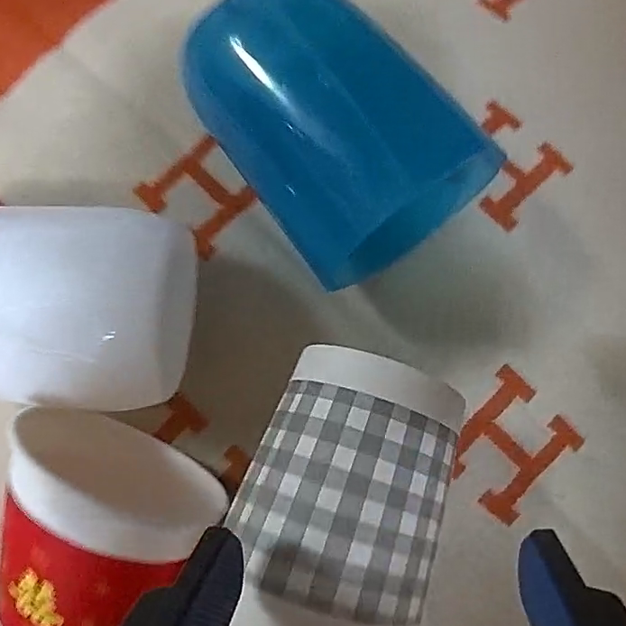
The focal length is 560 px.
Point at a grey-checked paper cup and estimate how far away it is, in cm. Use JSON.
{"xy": [347, 511], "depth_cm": 13.9}
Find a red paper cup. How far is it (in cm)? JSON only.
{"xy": [87, 543], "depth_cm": 12.9}
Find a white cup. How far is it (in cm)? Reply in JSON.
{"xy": [54, 303], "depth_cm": 14.0}
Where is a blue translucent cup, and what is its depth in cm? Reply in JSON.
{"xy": [333, 123], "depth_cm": 14.6}
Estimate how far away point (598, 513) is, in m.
0.210
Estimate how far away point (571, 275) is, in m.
0.213
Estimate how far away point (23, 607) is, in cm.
13.0
